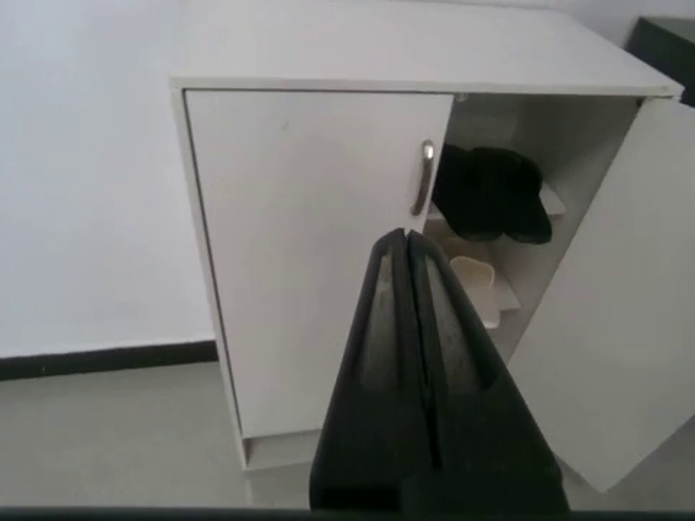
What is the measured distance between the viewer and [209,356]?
1206mm

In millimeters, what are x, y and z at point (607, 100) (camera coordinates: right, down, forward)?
(366, -225, 647)

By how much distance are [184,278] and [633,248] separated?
0.85m

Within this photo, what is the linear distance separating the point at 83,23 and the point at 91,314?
62.4 centimetres

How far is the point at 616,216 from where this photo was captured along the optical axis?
2.162ft

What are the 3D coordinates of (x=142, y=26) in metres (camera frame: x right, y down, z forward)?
(-0.297, -0.340, 0.696)

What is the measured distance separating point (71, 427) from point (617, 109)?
1242 millimetres

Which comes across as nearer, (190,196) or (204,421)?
(190,196)

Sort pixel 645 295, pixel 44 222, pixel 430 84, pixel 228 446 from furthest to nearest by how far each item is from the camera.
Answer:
pixel 228 446, pixel 44 222, pixel 645 295, pixel 430 84

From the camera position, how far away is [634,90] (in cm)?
53.6

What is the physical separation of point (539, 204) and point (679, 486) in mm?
895

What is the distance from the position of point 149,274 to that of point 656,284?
0.93 metres

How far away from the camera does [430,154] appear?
0.54 m

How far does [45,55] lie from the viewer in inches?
27.75

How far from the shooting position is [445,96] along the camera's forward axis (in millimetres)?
502

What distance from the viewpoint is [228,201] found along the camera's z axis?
531 mm

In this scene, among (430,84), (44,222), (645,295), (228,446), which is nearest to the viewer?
(430,84)

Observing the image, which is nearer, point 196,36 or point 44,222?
point 196,36

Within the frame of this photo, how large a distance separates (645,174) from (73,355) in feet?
3.97

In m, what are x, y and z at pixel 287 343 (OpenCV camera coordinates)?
(-0.093, 0.129, 0.733)

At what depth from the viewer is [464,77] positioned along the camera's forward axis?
0.50 metres

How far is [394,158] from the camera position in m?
0.54

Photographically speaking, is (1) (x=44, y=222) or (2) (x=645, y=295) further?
(1) (x=44, y=222)
